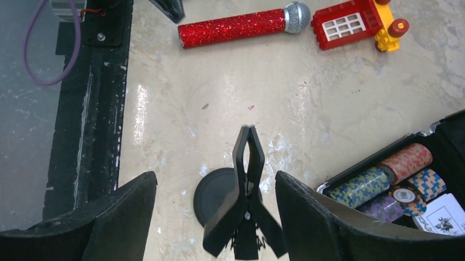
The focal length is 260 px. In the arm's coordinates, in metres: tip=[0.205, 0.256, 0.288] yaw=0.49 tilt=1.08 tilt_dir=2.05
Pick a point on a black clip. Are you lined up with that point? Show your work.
Black clip: pixel (243, 216)
Spot straight below the gripper: (212, 207)
Error right in the picture ≈ 0.017 m
Error up in the picture ≈ -0.013 m
Picture right, in the arm's axes = (cos(yaw), sin(yaw)) = (cos(0.49), sin(0.49)) = (0.882, 0.471)
Picture up, in the arm's axes = (-sin(yaw), cos(yaw)) = (-0.471, 0.882)
Move = error right × picture right + error up × picture up = 0.017 × (0.882, 0.471) + (-0.013) × (-0.471, 0.882) = (0.021, -0.003) m
Target = tip + move = (0.205, 0.256) + (0.021, -0.003) = (0.226, 0.253) m
Distance to move = √(0.021² + (-0.003)²) = 0.021 m
Lined up (within 0.02 m)? 0.021 ≥ 0.02, so no
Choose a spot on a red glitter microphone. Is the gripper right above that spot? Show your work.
Red glitter microphone: pixel (289, 20)
Spot straight below the gripper: (212, 207)
Error right in the picture ≈ 0.131 m
Error up in the picture ≈ 0.309 m
Picture right, in the arm's axes = (cos(yaw), sin(yaw)) = (cos(0.49), sin(0.49)) = (0.882, 0.471)
Picture up, in the arm's axes = (-sin(yaw), cos(yaw)) = (-0.471, 0.882)
Move = error right × picture right + error up × picture up = 0.131 × (0.882, 0.471) + 0.309 × (-0.471, 0.882) = (-0.030, 0.334) m
Target = tip + move = (0.205, 0.256) + (-0.030, 0.334) = (0.175, 0.590) m
Distance to move = √((-0.030)² + 0.334²) = 0.335 m
Lined up (within 0.02 m)? 0.335 ≥ 0.02, so no
